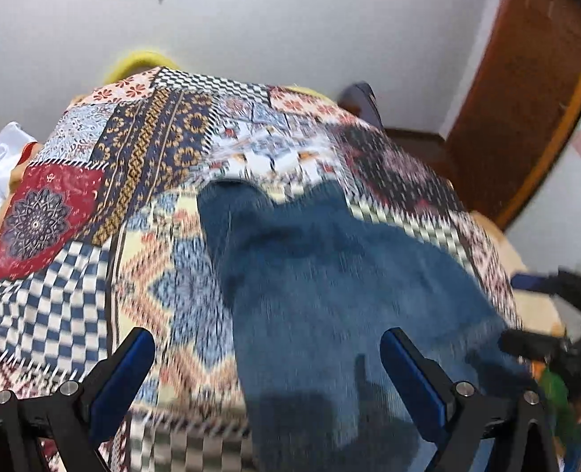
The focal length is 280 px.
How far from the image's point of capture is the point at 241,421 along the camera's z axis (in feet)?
0.574

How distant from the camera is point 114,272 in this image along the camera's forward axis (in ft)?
0.746

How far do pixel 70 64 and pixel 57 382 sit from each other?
4.291 feet

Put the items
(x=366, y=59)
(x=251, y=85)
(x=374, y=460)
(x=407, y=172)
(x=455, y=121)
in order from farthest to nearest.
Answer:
(x=455, y=121) → (x=366, y=59) → (x=251, y=85) → (x=407, y=172) → (x=374, y=460)

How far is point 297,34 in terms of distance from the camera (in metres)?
1.078

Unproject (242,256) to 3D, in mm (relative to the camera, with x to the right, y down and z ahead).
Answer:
(-30, 13, 168)

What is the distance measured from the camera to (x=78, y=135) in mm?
334

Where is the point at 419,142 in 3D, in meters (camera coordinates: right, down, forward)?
(1.023, -0.744, 1.909)

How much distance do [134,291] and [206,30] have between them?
1.218 metres

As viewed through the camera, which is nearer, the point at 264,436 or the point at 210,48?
the point at 264,436

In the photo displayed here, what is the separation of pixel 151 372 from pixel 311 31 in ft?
4.814

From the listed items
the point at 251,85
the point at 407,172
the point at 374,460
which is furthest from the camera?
the point at 251,85

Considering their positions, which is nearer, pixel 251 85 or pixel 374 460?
pixel 374 460

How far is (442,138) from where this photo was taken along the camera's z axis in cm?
194.6

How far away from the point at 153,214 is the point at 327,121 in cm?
40.3

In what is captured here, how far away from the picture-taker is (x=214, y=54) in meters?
1.034

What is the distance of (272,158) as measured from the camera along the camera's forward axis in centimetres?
33.7

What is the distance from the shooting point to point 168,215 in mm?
270

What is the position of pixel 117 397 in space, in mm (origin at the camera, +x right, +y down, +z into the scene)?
(-54, 51, 62)

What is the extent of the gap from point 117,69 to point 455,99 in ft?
7.376

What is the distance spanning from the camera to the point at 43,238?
0.848ft

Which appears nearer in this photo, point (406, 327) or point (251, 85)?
point (406, 327)

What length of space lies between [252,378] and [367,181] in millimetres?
308
